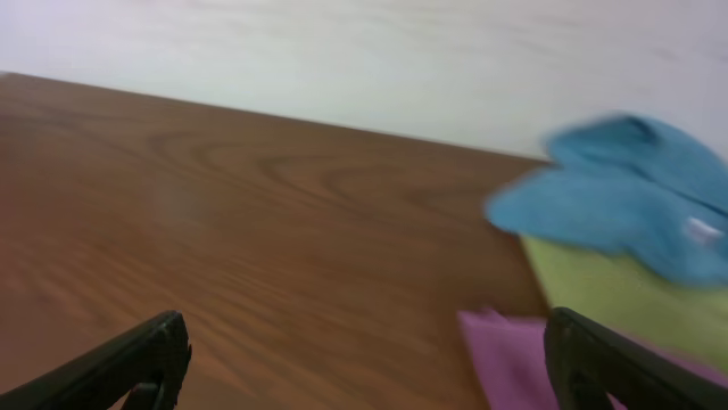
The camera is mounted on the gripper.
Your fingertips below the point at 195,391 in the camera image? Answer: no
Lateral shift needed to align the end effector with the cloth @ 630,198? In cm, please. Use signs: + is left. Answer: -24.4
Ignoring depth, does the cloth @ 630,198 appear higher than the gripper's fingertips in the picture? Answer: yes
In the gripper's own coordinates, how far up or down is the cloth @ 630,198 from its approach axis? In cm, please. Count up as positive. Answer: -6.3
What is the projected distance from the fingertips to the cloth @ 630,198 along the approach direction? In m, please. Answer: 0.234
